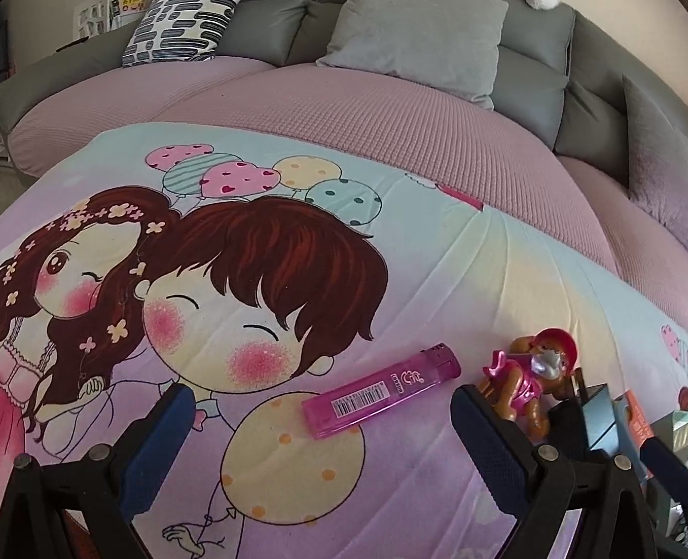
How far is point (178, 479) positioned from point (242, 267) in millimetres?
120

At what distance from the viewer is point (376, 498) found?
0.369ft

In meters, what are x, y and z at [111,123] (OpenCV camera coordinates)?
(-0.422, -0.304, 0.407)

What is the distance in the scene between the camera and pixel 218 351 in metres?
0.143

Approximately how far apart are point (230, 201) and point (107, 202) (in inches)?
4.24

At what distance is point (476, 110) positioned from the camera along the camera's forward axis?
1.743 ft

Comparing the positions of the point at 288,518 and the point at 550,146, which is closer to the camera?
the point at 288,518

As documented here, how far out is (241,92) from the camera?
424 millimetres

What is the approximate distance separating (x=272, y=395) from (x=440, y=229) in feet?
0.569

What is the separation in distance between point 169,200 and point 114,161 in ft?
0.400

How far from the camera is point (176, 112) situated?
1.240ft

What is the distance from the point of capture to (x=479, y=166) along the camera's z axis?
0.354 meters

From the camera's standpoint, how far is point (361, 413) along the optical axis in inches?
5.07

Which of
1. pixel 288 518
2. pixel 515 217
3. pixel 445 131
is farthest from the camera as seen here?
pixel 445 131

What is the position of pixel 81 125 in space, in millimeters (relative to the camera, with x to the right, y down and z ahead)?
(-532, -337, 415)

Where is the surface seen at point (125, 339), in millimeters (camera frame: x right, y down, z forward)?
(-116, 31, 135)

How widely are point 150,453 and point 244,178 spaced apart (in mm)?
216

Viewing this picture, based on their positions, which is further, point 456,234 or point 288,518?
point 456,234

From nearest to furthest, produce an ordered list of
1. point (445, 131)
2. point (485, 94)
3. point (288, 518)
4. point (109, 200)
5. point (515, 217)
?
point (288, 518)
point (109, 200)
point (515, 217)
point (445, 131)
point (485, 94)

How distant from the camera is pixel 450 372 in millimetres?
146

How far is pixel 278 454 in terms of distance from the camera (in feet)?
0.393

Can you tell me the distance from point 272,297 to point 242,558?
13.3cm

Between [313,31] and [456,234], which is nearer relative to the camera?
[456,234]
